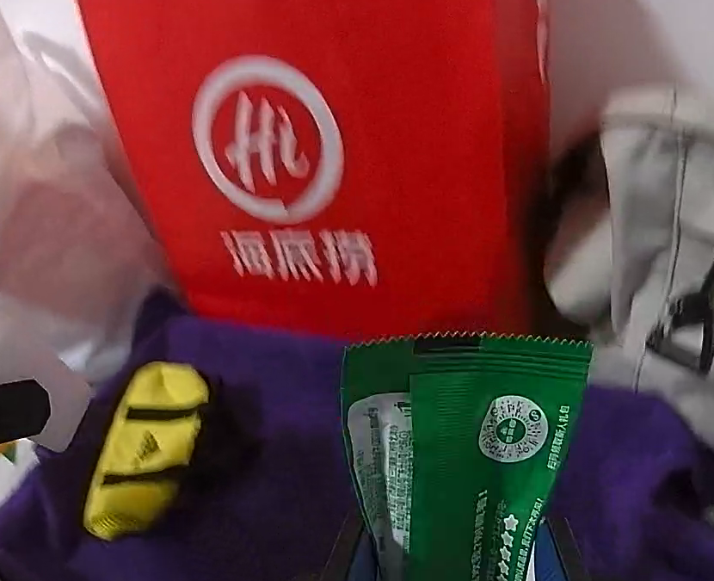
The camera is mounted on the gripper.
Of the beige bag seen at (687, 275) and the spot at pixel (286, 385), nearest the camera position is the beige bag seen at (687, 275).
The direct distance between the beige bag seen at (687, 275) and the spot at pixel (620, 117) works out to 7.8cm.
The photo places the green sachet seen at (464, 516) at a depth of 9.3cm.
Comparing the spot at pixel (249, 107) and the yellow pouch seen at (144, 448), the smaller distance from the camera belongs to the spot at pixel (249, 107).
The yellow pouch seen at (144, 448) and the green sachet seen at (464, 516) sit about 24.6cm from each other.
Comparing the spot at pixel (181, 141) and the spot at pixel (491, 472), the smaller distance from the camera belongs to the spot at pixel (491, 472).
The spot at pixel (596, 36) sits 26.6cm from the camera.
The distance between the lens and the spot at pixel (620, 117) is 20.5cm.
